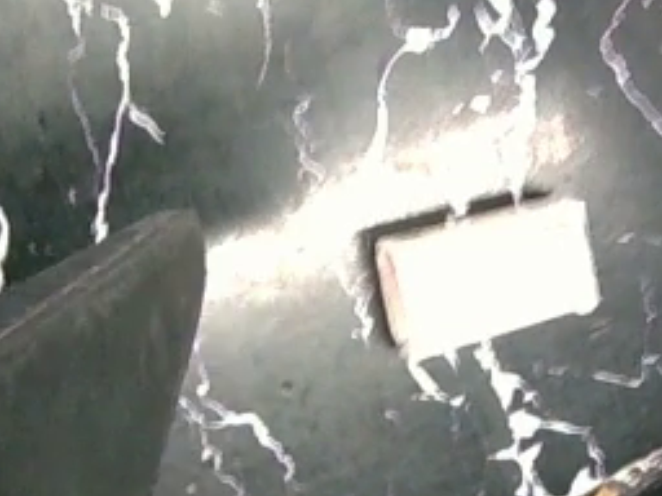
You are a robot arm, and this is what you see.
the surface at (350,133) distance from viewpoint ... 27 centimeters
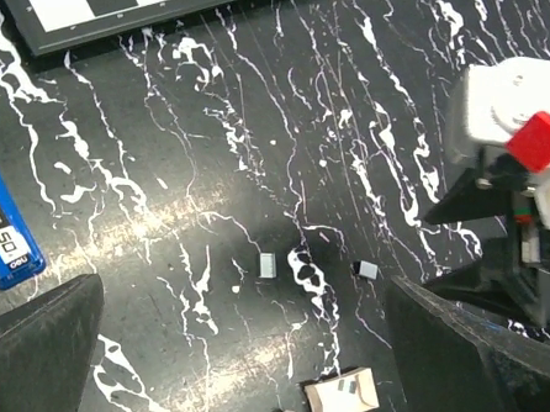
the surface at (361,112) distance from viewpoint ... 46 centimeters
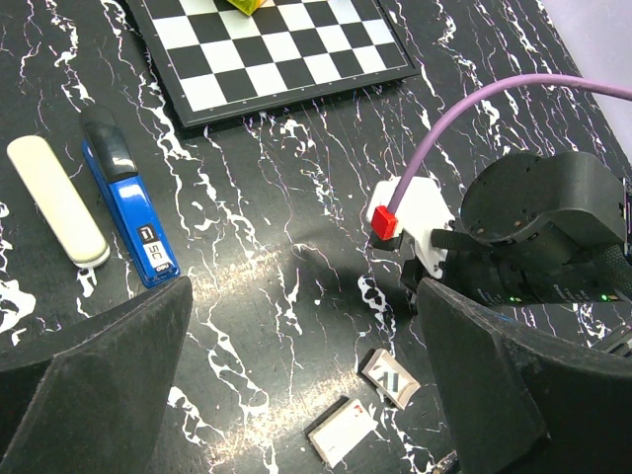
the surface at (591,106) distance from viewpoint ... 65 centimeters
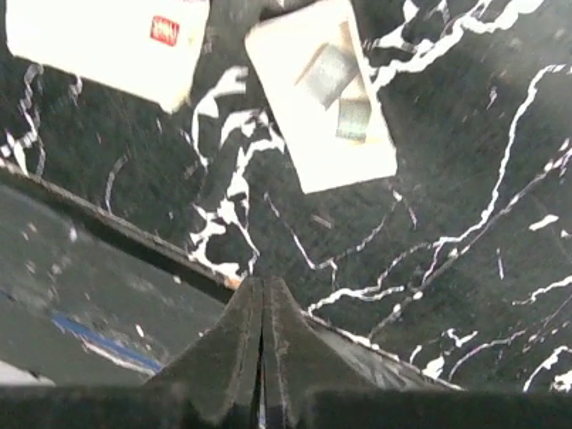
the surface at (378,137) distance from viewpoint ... 17 centimeters
